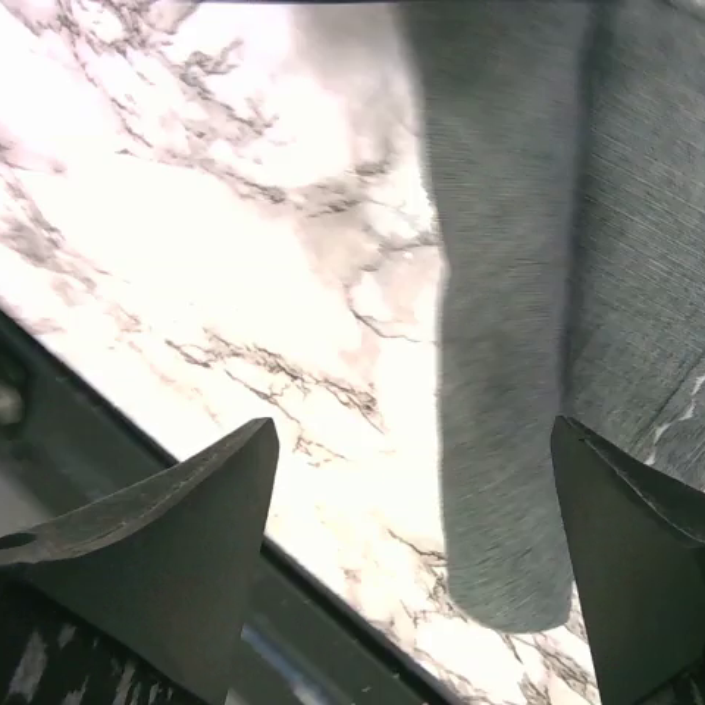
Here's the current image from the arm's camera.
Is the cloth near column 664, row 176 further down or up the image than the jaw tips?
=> In the image, the cloth near column 664, row 176 appears further up.
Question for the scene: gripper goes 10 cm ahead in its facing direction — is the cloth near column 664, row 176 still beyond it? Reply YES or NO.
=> NO
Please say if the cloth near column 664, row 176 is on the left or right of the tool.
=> To grasp the cloth near column 664, row 176, the jaws have to slide right.
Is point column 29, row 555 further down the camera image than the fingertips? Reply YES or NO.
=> YES.
